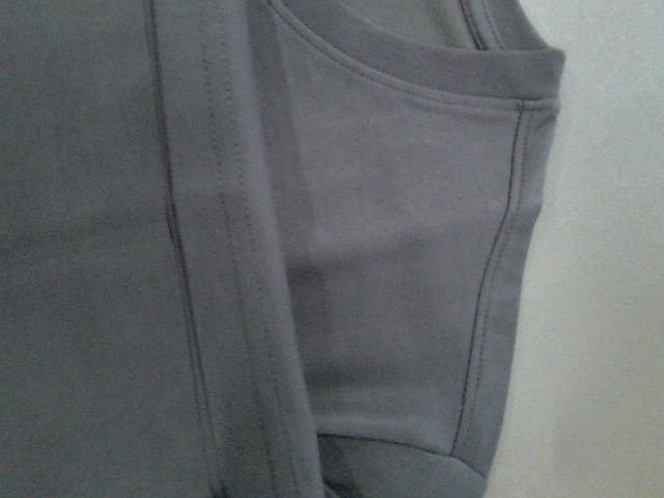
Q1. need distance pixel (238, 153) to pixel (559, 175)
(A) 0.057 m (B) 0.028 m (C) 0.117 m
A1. C

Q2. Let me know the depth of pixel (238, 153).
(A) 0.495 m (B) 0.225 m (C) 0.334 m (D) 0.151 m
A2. D

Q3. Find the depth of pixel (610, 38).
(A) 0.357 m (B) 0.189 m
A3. B

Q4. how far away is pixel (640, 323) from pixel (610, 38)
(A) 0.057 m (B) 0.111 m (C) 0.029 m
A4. B

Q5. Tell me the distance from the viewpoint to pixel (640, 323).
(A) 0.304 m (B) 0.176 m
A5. B

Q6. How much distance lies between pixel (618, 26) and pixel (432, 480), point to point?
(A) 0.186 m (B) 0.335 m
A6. A

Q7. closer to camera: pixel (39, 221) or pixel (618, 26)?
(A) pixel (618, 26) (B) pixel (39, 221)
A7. B

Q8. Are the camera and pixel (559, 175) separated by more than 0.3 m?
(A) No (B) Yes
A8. A

